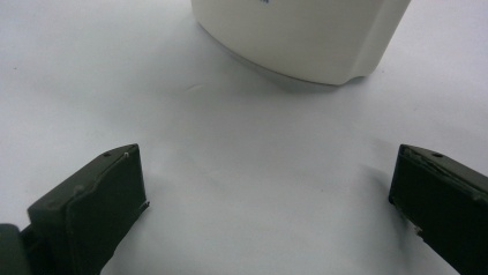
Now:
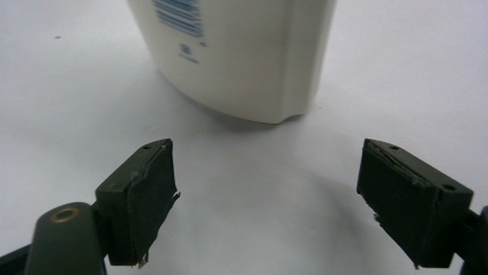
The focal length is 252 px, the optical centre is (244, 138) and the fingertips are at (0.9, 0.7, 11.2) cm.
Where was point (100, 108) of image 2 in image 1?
[134, 64]
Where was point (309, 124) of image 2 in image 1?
[373, 88]
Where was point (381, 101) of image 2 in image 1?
[449, 68]
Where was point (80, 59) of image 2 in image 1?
[107, 12]
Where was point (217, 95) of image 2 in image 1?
[276, 49]
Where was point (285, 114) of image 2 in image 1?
[351, 76]
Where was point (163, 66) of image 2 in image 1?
[210, 16]
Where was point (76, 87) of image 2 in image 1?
[104, 41]
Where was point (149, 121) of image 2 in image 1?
[190, 81]
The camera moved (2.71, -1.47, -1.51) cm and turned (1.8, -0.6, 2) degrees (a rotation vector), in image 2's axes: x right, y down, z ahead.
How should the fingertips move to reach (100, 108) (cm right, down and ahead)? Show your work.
In image 1: (134, 64)
Lens distortion: small
With the camera's turn undone = (134, 64) rotated by (-1.8, 0.6, -2) degrees = (136, 77)
Shift in x = 136 − 100 = 36 px
Pixels from centre = 136 − 244 = -108 px
Depth = (focal length × move right − pixels from centre × move ahead) / shift = (252 × 2.71 − (-108) × (-1.51)) / 36 = (682.92 − 163.08) / 36 = 519.84 / 36 = 14.4 cm
Right of the camera = (x − centre x) × depth / focal length = (100 − 244) × 14.4 / 252 = -8.2 cm
Down from the camera = (y − centre y) × depth / focal length = (108 − 138) × 14.4 / 252 = -1.7 cm
From the fingertips = (right, down, depth) − fingertips = (-8.2, -1.7, 14.4) − (0.9, 0.7, 11.2) = (-9.1, -2.4, 3.2) cm
Between the fingers? no
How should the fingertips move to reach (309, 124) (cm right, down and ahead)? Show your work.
In image 1: (373, 88)
Lens distortion: small
With the camera's turn undone = (373, 88) rotated by (-1.8, 0.6, -2) degrees = (374, 91)
Shift in x = 374 − 309 = 65 px
Pixels from centre = 374 − 244 = 130 px
Depth = (focal length × move right − pixels from centre × move ahead) / shift = (252 × 2.71 − 130 × (-1.51)) / 65 = (682.92 − (-196.3)) / 65 = 879.22 / 65 = 13.5 cm
Right of the camera = (x − centre x) × depth / focal length = (309 − 244) × 13.5 / 252 = 3.5 cm
Down from the camera = (y − centre y) × depth / focal length = (124 − 138) × 13.5 / 252 = -0.8 cm
From the fingertips = (right, down, depth) − fingertips = (3.5, -0.8, 13.5) − (0.9, 0.7, 11.2) = (2.6, -1.5, 2.3) cm
Between the fingers? no
